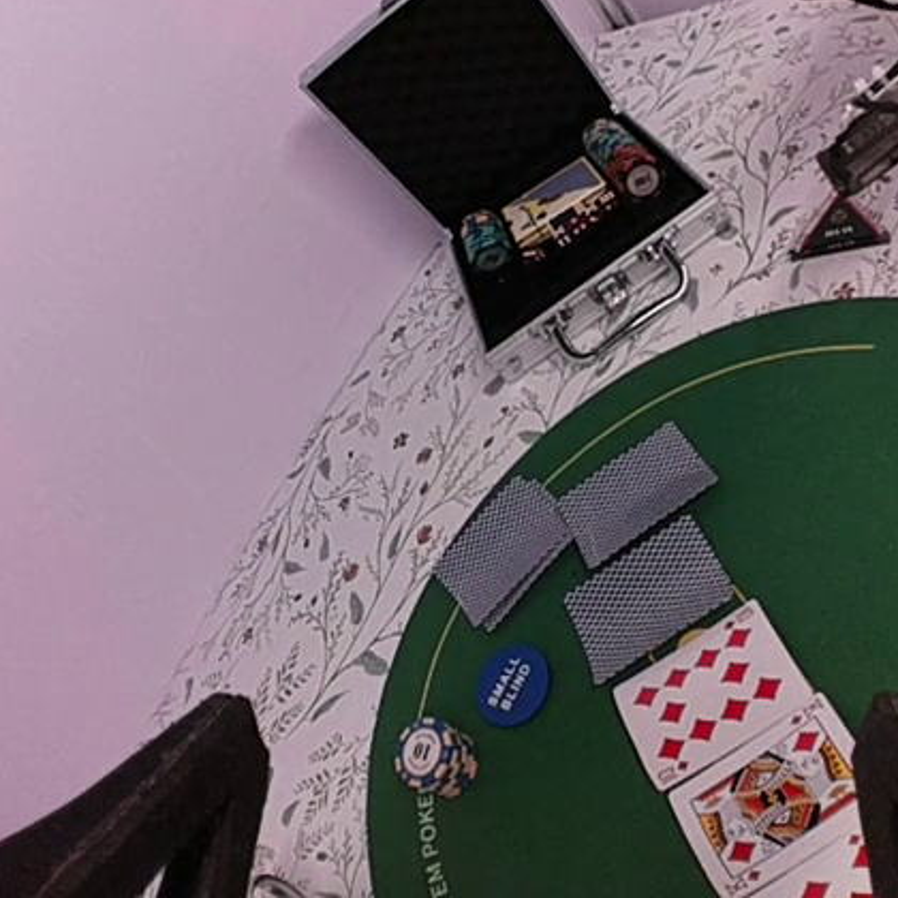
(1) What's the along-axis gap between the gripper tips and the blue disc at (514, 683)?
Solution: 20.3 centimetres
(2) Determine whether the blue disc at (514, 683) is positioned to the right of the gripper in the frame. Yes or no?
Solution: no
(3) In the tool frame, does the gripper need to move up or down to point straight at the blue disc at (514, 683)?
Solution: down
